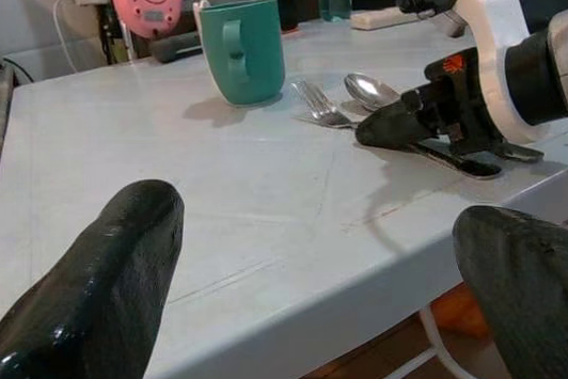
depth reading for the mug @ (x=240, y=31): 386 mm
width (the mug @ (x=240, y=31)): 72 mm
